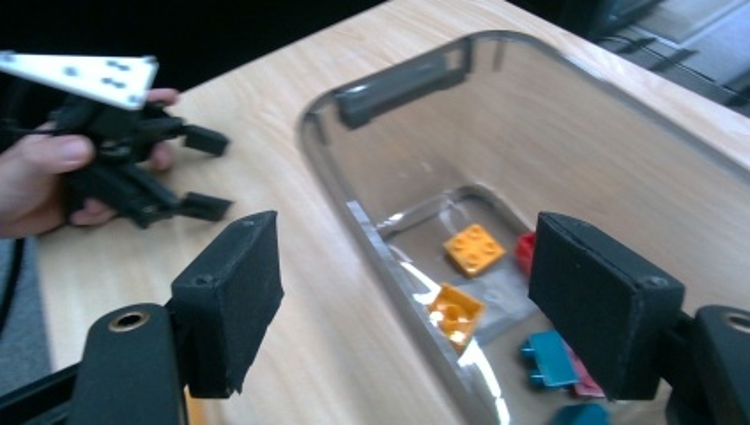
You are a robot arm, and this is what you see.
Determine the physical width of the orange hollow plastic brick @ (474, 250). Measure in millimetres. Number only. 36
